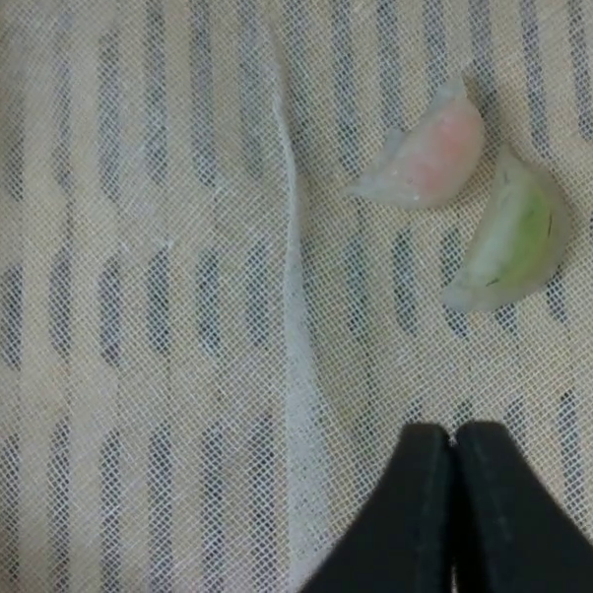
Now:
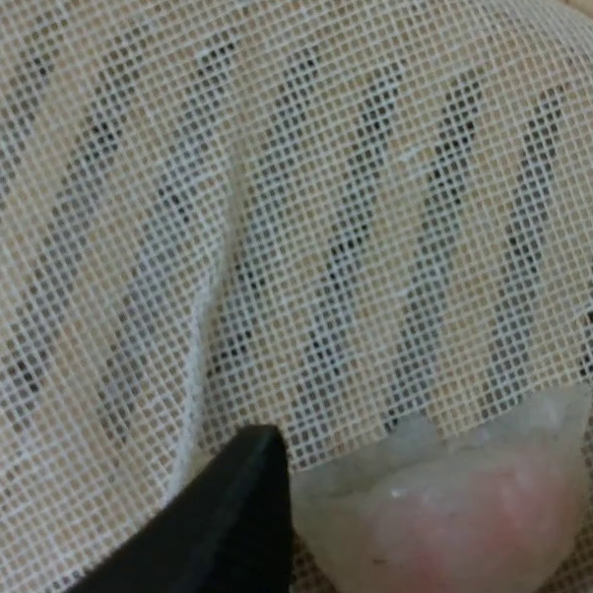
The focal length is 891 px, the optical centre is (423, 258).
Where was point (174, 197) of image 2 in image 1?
[247, 58]
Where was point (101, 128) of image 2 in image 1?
[203, 32]
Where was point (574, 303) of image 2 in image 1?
[464, 58]
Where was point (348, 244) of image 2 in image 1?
[340, 60]
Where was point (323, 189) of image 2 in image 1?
[319, 36]
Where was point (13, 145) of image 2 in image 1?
[157, 55]
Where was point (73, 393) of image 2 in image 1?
[229, 165]
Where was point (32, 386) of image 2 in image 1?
[209, 167]
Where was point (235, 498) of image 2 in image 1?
on the gripper
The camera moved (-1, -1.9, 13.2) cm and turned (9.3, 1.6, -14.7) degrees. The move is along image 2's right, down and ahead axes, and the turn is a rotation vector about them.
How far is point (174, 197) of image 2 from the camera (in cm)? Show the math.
Same point in image 1: (247, 58)
Lens distortion: small
Without the rotation = (247, 58) rotated by (-9.3, -1.6, 14.7) degrees = (263, 164)
Parallax in x = 263 - 174 = 89 px
Pixels from centre = 263 - 423 = -160 px
Depth = (focal length × move right - pixels from centre × move ahead) / parallax = (891 × (-1) - (-160) × 13.2) / 89 = (-891 - (-2112)) / 89 = 1221 / 89 = 13.7 cm
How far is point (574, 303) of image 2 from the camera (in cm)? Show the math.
Same point in image 1: (464, 58)
Lens distortion: small
Without the rotation = (464, 58) rotated by (-9.3, -1.6, 14.7) degrees = (469, 218)
Parallax in x = 469 - 574 = -105 px
Pixels from centre = 469 - 423 = 46 px
Depth = (focal length × move right - pixels from centre × move ahead) / parallax = (891 × (-1) - 46 × 13.2) / (-105) = (-891 - 607.2) / (-105) = -1498.2 / (-105) = 14.3 cm
